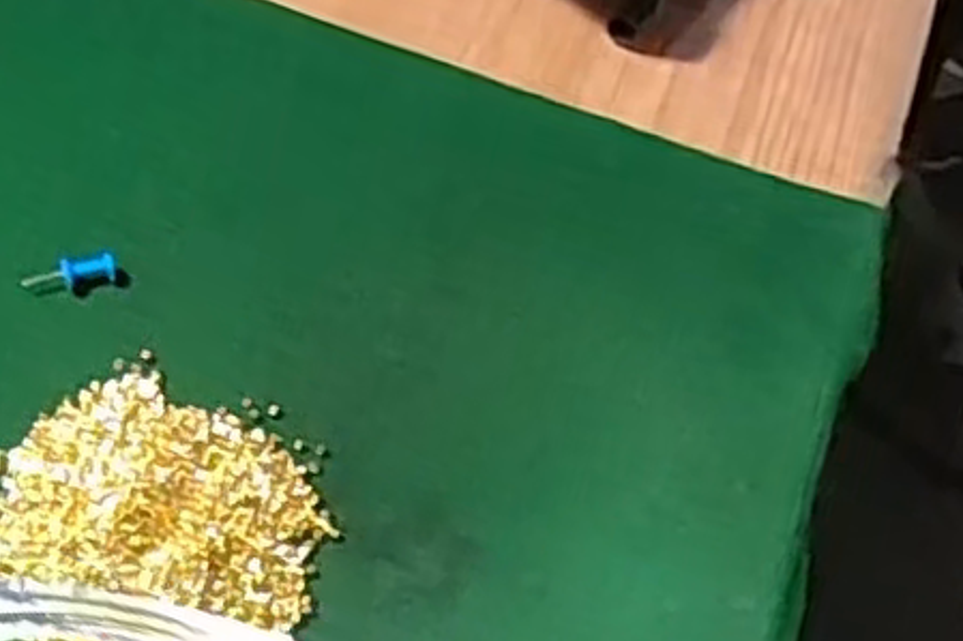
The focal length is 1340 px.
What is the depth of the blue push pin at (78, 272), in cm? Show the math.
Edge pixels: (20, 285), (122, 269)
Physical size ~ 2.6 cm
Size in the image = sqrt((122 - 20)**2 + (285 - 269)**2) = 103 px
Distance = focal length * physical size / size in the image = 1340 * 2.6 / 103 = 33.8 cm
